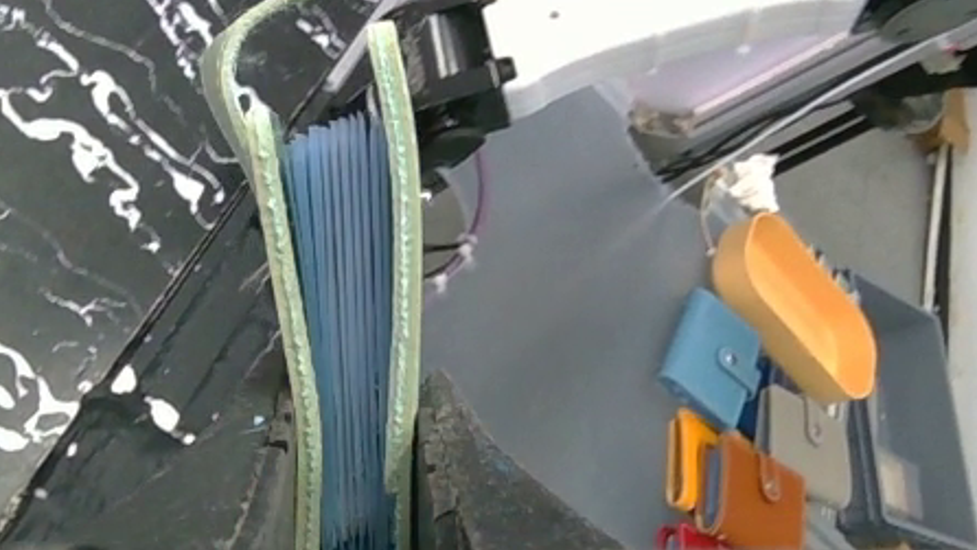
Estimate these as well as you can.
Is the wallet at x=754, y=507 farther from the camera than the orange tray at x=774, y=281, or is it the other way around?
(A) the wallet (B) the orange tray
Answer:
B
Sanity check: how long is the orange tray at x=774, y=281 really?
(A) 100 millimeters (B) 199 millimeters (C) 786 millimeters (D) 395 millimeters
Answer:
B
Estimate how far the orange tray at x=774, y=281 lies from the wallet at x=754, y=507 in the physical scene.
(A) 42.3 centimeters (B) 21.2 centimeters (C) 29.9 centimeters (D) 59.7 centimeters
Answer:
B
